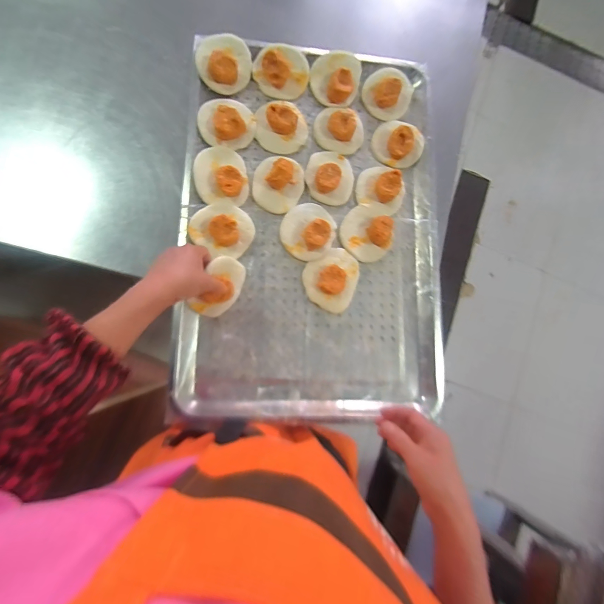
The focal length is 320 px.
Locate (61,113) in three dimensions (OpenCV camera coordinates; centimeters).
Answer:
(-37.3, -29.2, 50.0)

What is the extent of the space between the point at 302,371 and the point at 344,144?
364 millimetres

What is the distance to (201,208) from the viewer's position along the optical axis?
472mm

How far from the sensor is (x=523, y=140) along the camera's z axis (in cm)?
152.1

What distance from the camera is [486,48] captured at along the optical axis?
1437mm

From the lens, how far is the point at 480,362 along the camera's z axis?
135.8cm

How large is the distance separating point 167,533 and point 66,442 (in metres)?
0.167

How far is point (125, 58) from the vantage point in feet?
1.728

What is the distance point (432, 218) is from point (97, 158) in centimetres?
52.2

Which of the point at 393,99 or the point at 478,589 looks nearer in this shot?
the point at 478,589

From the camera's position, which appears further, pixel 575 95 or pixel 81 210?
pixel 575 95

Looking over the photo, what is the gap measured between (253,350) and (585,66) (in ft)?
7.024

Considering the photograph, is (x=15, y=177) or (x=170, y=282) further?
(x=15, y=177)

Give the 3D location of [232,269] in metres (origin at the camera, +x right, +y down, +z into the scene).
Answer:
(-0.099, -0.046, 0.458)

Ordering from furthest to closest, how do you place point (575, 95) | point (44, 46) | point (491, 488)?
point (575, 95) > point (491, 488) > point (44, 46)

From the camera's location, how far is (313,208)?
0.496 m

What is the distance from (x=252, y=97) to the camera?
20.58 inches

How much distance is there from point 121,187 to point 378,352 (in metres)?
0.458

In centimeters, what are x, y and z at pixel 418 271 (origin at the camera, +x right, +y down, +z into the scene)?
(17.9, -4.7, 49.6)

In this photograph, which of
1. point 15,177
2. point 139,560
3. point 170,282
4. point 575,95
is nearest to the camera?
point 139,560

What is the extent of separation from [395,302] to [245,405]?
26.8cm

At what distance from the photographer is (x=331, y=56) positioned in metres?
0.523

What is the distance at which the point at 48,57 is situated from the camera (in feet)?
1.696
